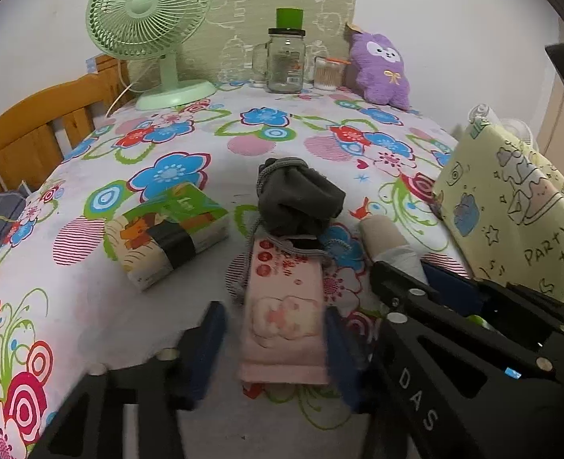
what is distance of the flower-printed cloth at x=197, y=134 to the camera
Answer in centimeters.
Roughly 28.2 centimeters.
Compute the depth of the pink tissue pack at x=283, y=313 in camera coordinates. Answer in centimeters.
The camera is 11.7 centimeters from the pink tissue pack at x=283, y=313.
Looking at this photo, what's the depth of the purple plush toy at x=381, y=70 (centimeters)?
Depth: 42.7 centimeters.
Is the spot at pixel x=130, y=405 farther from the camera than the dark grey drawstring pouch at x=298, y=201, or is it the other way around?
That would be the dark grey drawstring pouch at x=298, y=201.
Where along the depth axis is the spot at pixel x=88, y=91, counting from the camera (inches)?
The depth is 15.9 inches.
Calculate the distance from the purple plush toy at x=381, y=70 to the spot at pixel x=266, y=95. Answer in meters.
Somewhere around 0.264 meters.
